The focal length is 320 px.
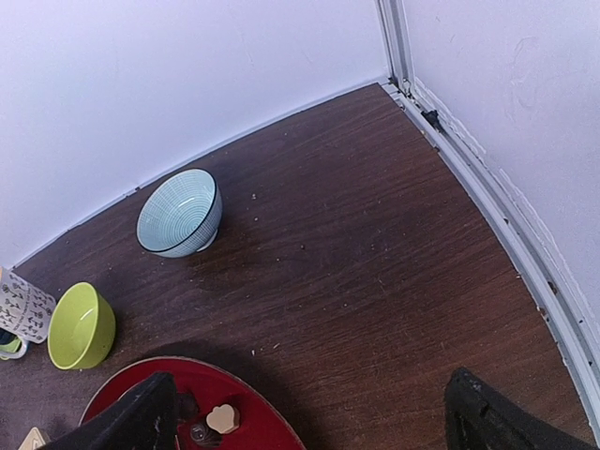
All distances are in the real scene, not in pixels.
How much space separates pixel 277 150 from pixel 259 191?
0.233ft

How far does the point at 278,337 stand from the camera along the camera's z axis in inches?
10.81

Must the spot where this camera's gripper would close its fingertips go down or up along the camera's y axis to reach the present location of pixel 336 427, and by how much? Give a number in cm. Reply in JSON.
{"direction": "down", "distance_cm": 10.8}

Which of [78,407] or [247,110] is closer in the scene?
[78,407]

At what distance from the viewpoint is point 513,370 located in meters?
0.19

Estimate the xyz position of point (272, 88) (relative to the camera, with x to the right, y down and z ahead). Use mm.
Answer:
(-48, -201, 448)

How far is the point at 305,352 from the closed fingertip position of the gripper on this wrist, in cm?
17.7

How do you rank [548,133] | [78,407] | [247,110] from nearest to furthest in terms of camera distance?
1. [548,133]
2. [78,407]
3. [247,110]

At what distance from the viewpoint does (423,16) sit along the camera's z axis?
0.32 m

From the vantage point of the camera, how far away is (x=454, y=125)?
388 mm

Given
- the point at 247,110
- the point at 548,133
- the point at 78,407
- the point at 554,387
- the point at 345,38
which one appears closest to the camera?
the point at 554,387

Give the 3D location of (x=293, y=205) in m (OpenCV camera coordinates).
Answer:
(-0.012, -0.019, 0.356)

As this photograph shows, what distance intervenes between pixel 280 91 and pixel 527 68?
0.35 m

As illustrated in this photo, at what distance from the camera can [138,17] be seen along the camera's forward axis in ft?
1.03

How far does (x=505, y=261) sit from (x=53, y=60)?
1.960 ft

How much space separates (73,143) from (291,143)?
1.184ft

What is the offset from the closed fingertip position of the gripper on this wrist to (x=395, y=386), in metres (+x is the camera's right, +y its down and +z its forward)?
(0.069, 0.074, 0.128)

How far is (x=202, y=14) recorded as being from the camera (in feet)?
1.11

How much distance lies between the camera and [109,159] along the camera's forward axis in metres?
0.46

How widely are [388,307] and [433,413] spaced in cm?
9.8

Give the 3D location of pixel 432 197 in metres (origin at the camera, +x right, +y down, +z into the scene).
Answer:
(0.129, -0.026, 0.304)

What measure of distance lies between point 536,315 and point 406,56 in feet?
1.28

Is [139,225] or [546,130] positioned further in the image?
[139,225]

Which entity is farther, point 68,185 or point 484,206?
point 68,185

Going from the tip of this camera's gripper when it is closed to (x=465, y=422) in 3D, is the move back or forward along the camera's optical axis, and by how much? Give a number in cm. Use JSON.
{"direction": "back", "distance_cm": 1.7}

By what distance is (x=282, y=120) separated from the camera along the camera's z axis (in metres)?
0.46

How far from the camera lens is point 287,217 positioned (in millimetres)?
350
